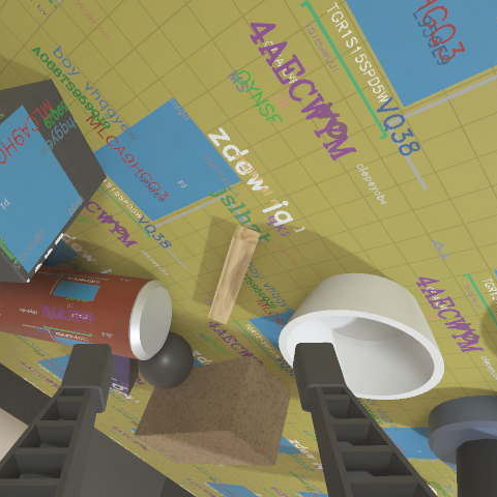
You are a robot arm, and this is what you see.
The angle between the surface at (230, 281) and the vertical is 90 degrees.
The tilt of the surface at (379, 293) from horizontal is 70 degrees.
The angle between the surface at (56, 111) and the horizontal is 90 degrees.
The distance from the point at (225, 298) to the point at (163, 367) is 8.1 cm.
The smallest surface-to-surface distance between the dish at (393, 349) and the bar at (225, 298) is 3.5 cm.
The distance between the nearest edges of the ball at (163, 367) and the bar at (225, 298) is 4.4 cm.
